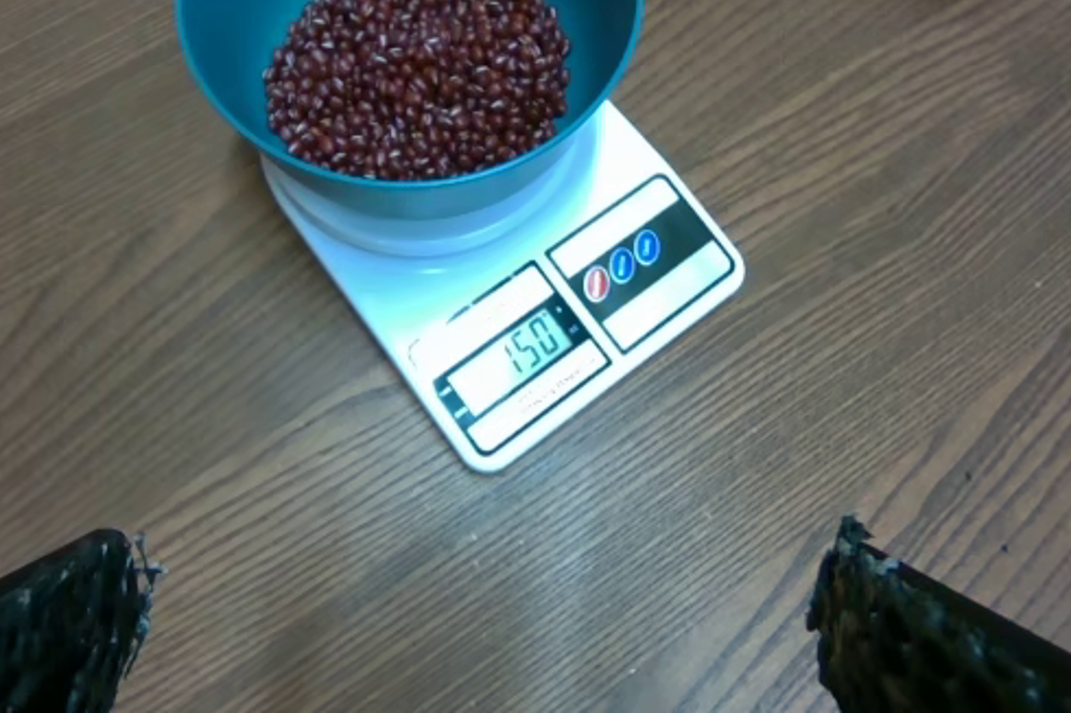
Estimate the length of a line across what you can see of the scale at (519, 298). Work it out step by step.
Real size ≈ 15.1 cm
Edge pixels: (368, 327), (637, 131)
Size in pixels = √((637 − 368)² + (327 − 131)²) = 333 px
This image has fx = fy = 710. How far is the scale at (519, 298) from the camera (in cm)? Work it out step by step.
Depth = focal length × real size / size in pixels = 710 × 15.1 / 333 = 32.2 cm
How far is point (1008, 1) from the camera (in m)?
0.382
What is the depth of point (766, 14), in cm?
37.7
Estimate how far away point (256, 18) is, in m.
0.293
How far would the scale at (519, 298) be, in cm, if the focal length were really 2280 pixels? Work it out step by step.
Depth = focal length × real size / size in pixels = 2280 × 15.1 / 333 = 103.4 cm
